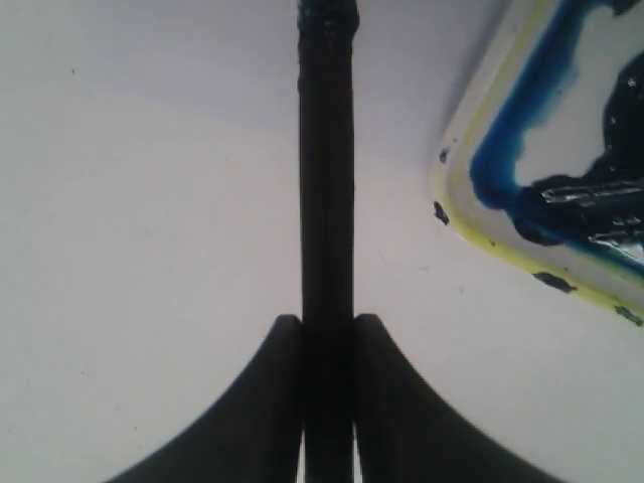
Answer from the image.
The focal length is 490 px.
How far away does point x=353, y=371 sit from the point where this was shot?
a) 28 millimetres
b) 109 millimetres
c) 55 millimetres
Answer: b)
Which is nearer to the camera, would you say: point x=127, y=345 or point x=595, y=257?
a) point x=127, y=345
b) point x=595, y=257
Answer: b)
Distance from point x=127, y=345 to point x=159, y=143?
a) 251 millimetres
b) 131 millimetres
Answer: b)
